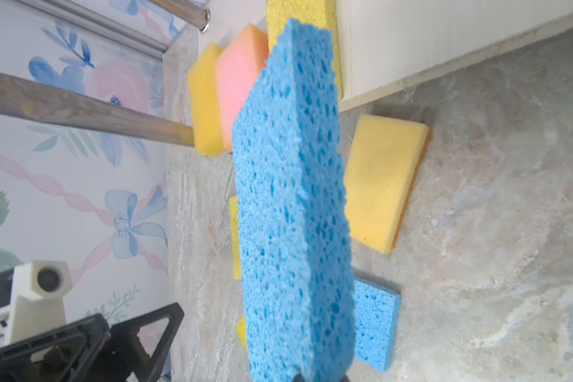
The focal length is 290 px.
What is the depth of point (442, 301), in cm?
25.9
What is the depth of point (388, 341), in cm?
27.9
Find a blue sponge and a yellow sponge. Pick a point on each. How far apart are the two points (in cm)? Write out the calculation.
Blue sponge: pixel (377, 301), depth ≈ 28.6 cm
Yellow sponge: pixel (389, 143), depth ≈ 27.0 cm
Gap in the image plane ≈ 14.4 cm
Depth gap = 28.6 − 27.0 = 1.6 cm
Straight-line distance = √(gap in the image plane² + depth gap²) = √(14.4² + 1.6²) = 14.5 cm
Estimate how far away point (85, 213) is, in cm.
58.6
